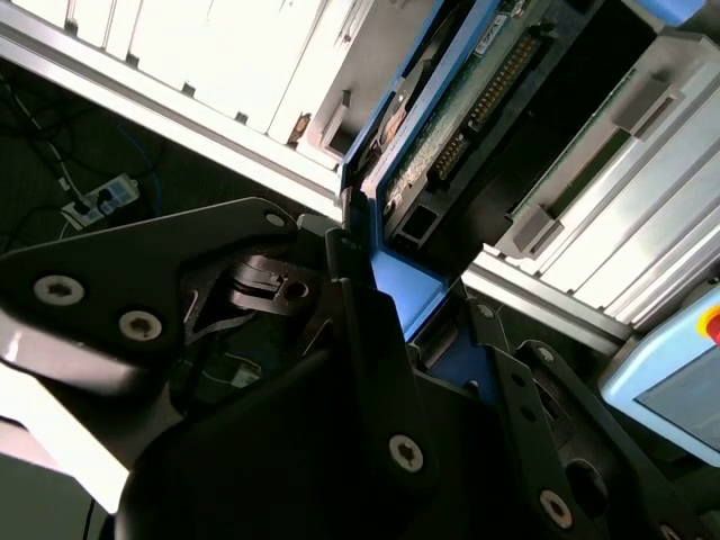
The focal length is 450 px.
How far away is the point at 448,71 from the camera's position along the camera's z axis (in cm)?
13.8

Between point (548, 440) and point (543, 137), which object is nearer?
point (548, 440)

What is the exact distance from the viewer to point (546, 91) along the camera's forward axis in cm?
10.4

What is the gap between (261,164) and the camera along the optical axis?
0.341m

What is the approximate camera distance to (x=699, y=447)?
0.475 metres

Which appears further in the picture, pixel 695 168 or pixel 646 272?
pixel 646 272

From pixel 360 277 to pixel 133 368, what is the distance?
5.5cm

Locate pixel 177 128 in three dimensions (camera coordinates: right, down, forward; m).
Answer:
(-0.133, -0.102, 0.324)

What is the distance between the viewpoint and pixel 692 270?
0.392 meters

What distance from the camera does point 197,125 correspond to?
1.080 ft

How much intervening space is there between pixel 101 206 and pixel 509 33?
1368 mm

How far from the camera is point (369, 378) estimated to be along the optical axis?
7.4 centimetres

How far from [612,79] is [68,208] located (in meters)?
1.454

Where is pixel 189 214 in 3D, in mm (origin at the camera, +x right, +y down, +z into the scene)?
(-37, -12, 96)

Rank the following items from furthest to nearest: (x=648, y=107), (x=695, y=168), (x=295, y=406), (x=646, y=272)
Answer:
(x=646, y=272)
(x=695, y=168)
(x=648, y=107)
(x=295, y=406)

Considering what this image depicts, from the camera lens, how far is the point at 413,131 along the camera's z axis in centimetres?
14.8

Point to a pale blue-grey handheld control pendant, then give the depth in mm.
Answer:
(668, 388), 425 mm

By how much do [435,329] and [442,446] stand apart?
56 mm
